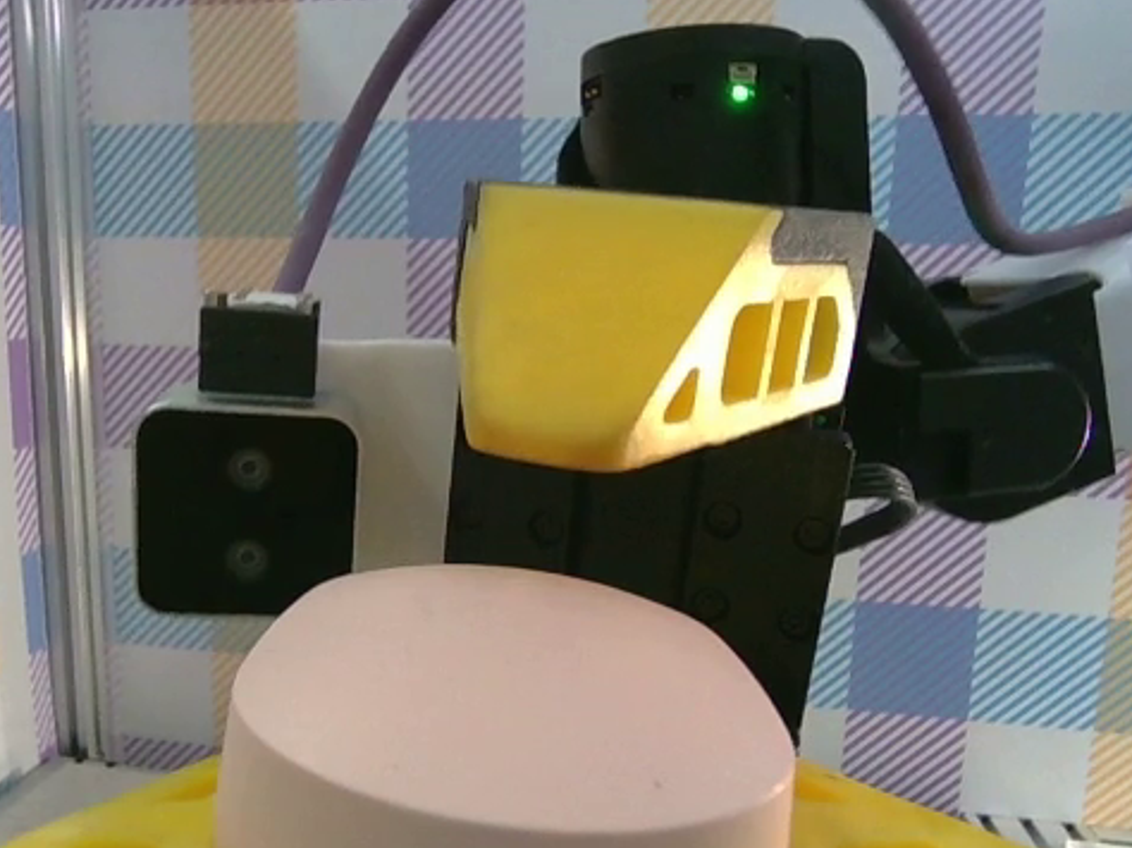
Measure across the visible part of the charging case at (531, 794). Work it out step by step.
True size ≈ 3.8 cm
Opposite edges: (218, 794), (791, 794)
Size in the image = 791 - 218 = 573 px
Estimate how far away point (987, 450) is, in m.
0.229
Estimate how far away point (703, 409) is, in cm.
9.6
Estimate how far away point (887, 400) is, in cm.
23.4
